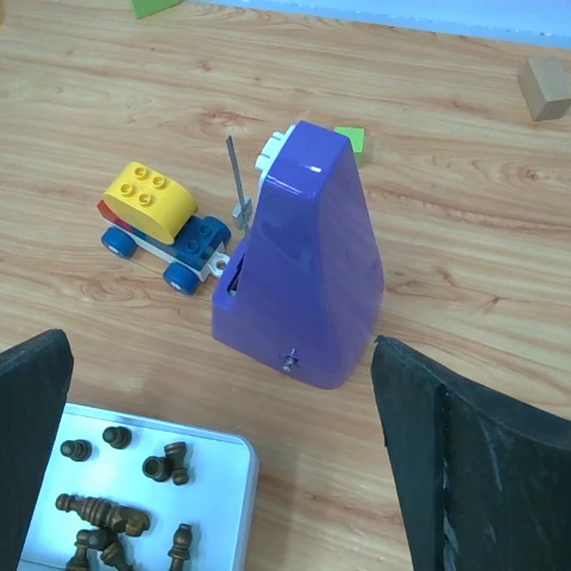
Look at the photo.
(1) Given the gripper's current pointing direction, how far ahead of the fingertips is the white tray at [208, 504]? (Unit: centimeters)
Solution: About 2.3 centimeters
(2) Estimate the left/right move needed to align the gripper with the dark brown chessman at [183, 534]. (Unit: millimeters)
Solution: Left by 30 millimeters
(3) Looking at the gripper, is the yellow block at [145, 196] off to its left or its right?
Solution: Left
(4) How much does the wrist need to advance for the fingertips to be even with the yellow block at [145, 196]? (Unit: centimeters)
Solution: About 18.6 centimeters
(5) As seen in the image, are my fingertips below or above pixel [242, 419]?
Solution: Above
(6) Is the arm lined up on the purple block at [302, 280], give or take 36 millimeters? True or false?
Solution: False
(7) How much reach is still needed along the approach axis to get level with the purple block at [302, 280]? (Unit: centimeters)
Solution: About 8.5 centimeters
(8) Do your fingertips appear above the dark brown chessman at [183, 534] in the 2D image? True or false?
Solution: True
